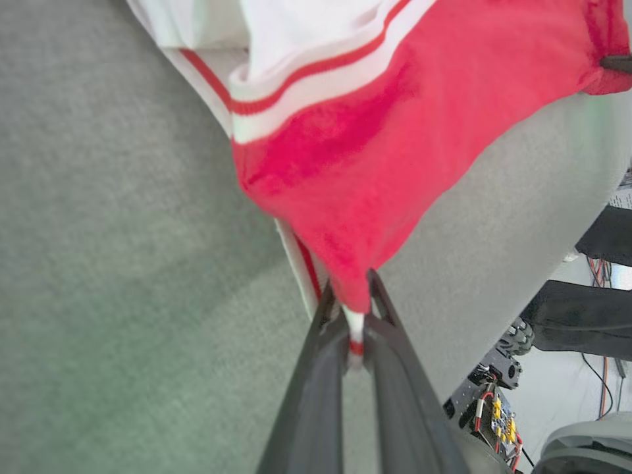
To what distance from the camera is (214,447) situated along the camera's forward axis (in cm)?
14.1

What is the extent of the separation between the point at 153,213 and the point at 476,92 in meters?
0.194

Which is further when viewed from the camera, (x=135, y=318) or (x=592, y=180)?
(x=592, y=180)

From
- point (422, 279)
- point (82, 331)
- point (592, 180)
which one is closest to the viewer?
point (82, 331)

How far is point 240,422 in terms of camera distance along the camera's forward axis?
146mm

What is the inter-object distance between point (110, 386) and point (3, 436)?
32 millimetres

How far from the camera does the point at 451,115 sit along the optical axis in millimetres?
173

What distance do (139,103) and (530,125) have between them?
0.288 m

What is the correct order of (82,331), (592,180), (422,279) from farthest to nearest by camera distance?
(592,180) → (422,279) → (82,331)

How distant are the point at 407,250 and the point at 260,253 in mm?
90

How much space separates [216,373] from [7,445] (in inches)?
2.60

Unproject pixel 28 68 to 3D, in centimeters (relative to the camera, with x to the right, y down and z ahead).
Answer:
(-9.8, -5.8, 11.6)

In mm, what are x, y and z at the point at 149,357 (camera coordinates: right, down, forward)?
(-62, 45, 129)

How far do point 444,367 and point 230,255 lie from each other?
163mm

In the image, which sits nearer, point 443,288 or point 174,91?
point 174,91

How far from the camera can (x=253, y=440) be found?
148mm

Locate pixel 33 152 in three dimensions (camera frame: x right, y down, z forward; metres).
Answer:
(-0.095, -0.029, 0.116)

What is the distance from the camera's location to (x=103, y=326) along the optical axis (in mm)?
123

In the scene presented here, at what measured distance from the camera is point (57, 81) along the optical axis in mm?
119

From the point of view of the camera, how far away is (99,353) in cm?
12.2

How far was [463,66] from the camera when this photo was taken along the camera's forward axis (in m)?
0.183

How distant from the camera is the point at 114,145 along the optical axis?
0.125 meters
